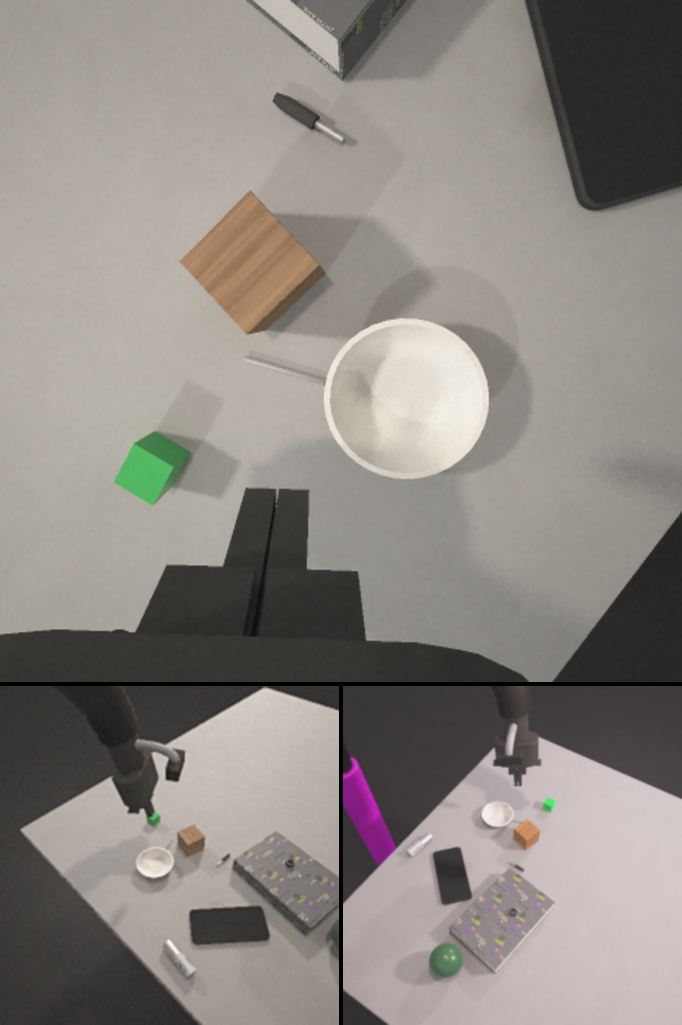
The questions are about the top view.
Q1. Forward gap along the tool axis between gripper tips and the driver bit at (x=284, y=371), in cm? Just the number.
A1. 11.6

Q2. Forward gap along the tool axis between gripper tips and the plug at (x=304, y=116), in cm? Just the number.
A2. 13.4

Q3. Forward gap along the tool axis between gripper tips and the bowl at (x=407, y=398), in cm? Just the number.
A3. 10.8

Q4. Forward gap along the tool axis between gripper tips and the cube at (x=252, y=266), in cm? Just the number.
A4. 8.4

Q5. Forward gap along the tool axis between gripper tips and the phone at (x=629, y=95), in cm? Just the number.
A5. 12.1

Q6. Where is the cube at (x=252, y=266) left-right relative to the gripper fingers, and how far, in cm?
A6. left by 1.8

